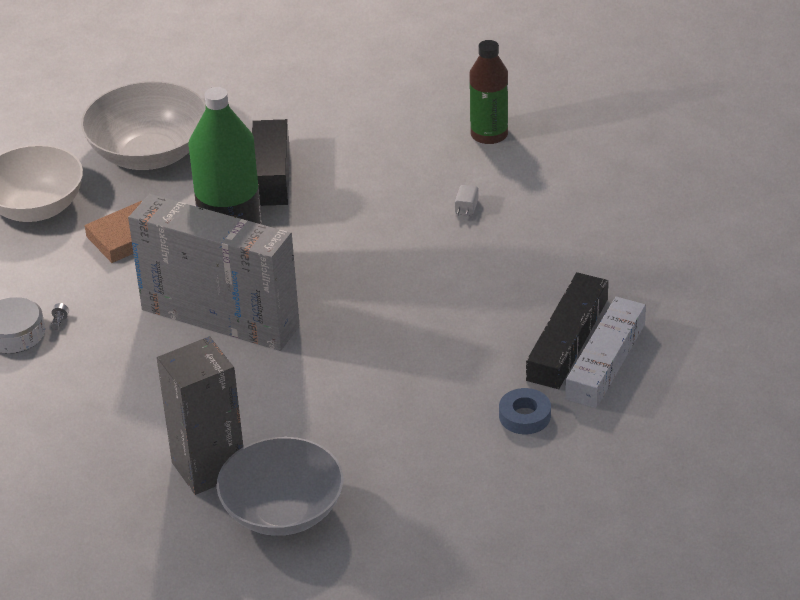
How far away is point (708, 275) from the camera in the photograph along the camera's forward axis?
3000mm

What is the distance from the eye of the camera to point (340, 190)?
3175 millimetres

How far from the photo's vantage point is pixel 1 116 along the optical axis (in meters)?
3.347

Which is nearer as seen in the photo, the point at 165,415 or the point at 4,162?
the point at 165,415

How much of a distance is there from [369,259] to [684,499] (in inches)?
24.69

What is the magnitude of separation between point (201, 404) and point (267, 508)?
0.540 ft

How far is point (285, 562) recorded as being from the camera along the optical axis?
2617 millimetres

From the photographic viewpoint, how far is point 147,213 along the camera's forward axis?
2.880 metres

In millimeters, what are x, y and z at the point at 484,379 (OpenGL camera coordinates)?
(112, -106, -2853)

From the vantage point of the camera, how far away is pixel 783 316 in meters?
2.929

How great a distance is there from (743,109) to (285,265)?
84.9 centimetres

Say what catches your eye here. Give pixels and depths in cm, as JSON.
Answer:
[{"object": "bolt", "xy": [59, 315], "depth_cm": 295.6}, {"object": "bowl", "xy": [37, 182], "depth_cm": 320.0}]

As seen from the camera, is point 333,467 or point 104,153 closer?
point 333,467

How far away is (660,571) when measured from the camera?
8.483 feet

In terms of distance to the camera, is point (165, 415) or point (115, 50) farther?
point (115, 50)

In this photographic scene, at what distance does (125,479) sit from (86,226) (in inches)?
19.72

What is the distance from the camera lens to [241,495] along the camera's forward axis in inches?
105.81

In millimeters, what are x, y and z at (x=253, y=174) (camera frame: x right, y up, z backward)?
(-198, 170, -2901)
